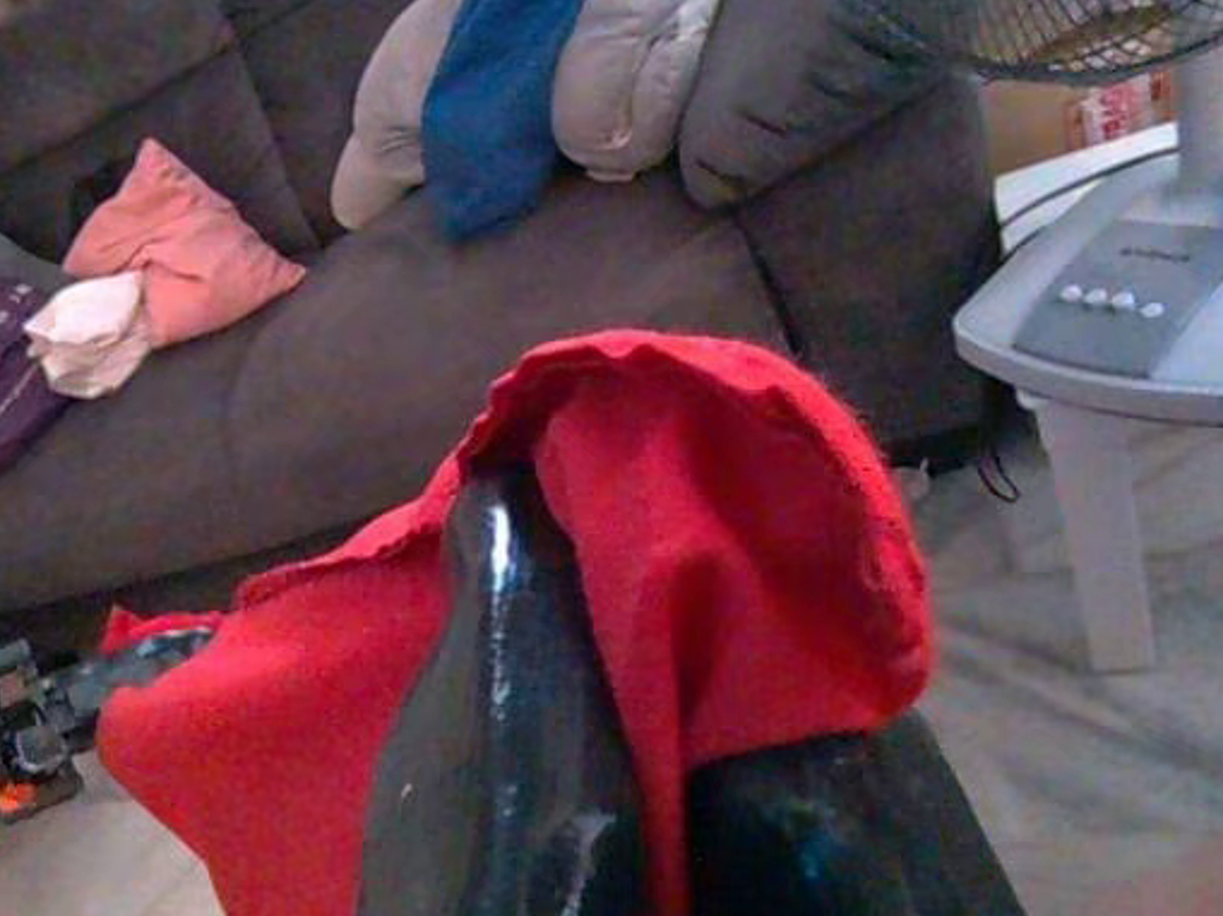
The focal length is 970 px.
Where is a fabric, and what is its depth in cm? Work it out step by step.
Position in the image: (486, 126)
Opposite edges: (434, 74), (549, 102)
Apparent size = √((549 − 434)² + (102 − 74)²) = 118 px
Actual size ≈ 13.5 cm
Distance from the camera = focal length × actual size ÷ apparent size = 970 × 13.5 ÷ 118 = 111.0 cm
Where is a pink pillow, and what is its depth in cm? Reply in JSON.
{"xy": [166, 227], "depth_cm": 142.4}
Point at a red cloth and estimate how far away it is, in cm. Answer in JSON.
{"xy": [734, 515], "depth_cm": 6.3}
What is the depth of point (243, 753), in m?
0.134
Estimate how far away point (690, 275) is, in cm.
97.8
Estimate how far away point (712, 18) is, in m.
0.969
